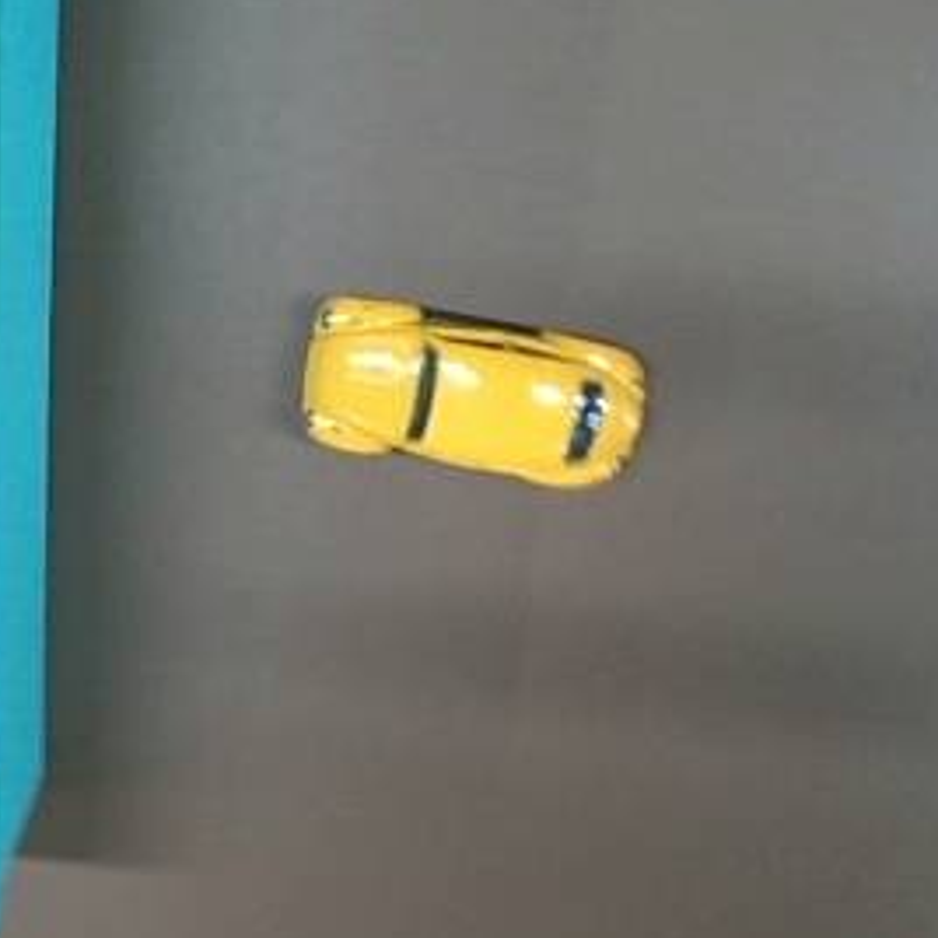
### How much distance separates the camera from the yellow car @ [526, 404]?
40.0 centimeters

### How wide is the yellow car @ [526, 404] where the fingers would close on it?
4.6 centimeters

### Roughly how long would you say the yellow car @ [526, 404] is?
10.3 centimeters

